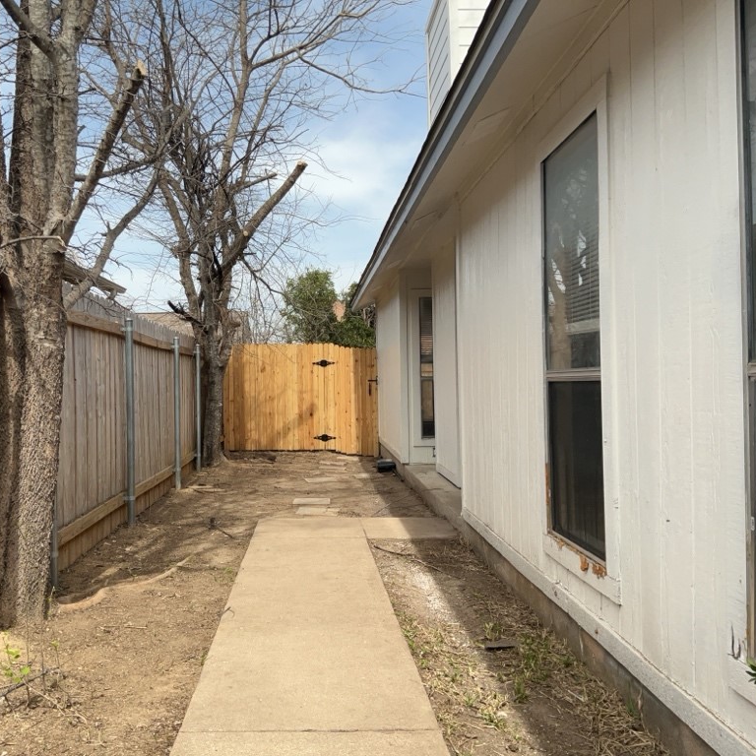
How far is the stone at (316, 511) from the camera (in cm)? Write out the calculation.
Edges: (296, 510), (338, 511)
True size ≈ 38.2 cm
Size in pixels = √((338 − 296)² + (511 − 510)²) = 42 px
Focal length ≈ 790 px
Distance from the camera = focal length × true size / size in pixels = 790 × 38.2 / 42 = 718.5 cm
